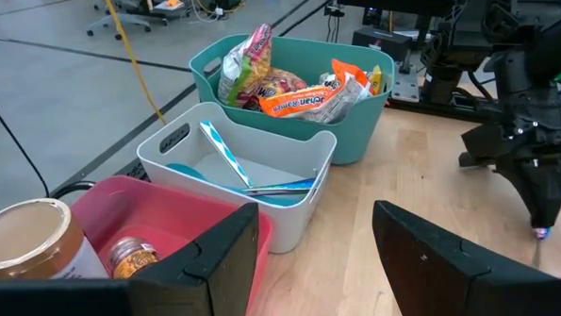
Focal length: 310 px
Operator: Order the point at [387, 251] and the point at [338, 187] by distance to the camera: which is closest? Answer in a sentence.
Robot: The point at [387, 251] is closest.
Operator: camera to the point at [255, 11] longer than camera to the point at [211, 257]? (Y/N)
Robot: Y
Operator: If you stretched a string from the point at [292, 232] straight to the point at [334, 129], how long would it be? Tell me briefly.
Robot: About 147 millimetres, straight-line.
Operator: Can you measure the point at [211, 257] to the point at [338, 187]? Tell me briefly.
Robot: About 348 millimetres apart.
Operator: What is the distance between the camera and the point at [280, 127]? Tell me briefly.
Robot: Maybe 397 millimetres.
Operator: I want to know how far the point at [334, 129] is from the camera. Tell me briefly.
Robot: Close to 381 millimetres.
